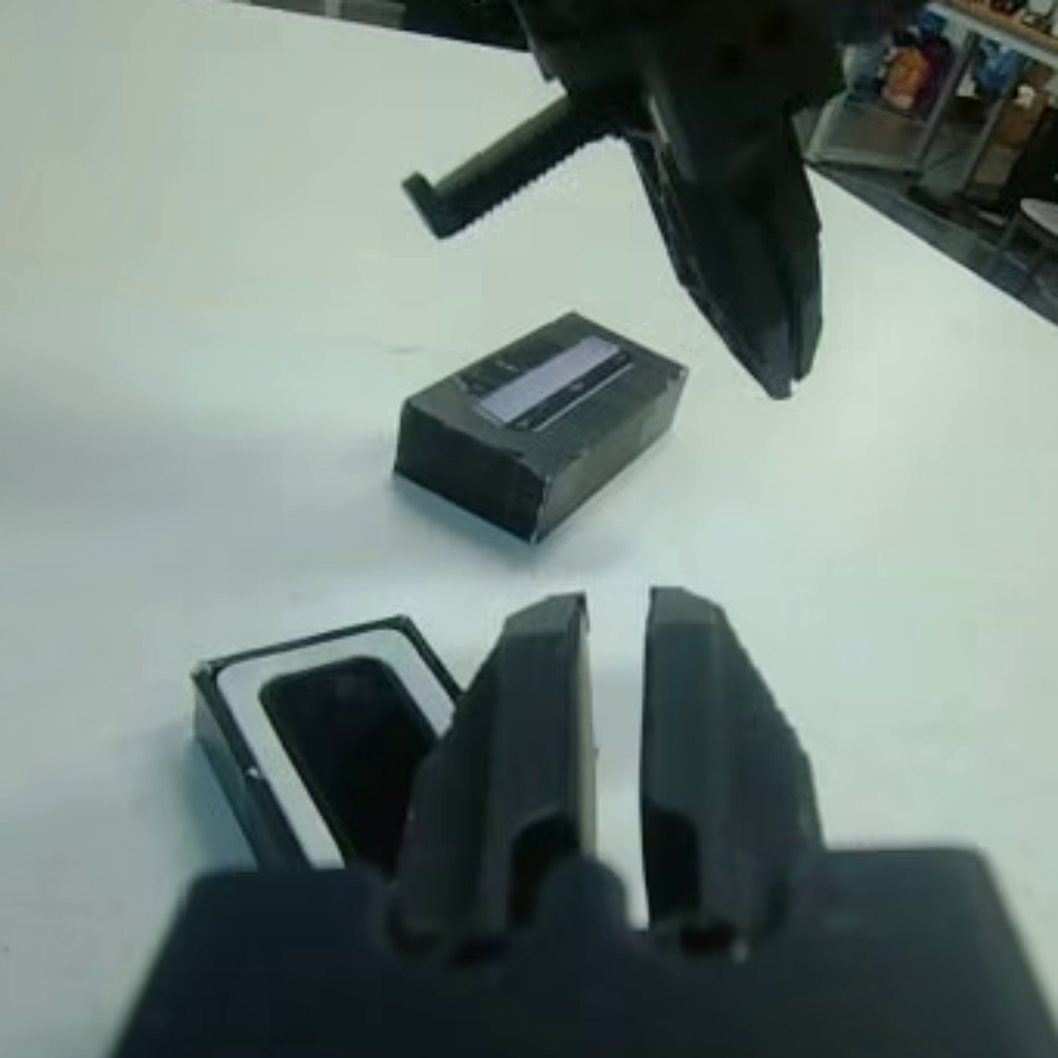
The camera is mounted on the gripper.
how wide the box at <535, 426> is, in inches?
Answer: 2.3 inches
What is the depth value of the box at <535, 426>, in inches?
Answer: 11.4 inches
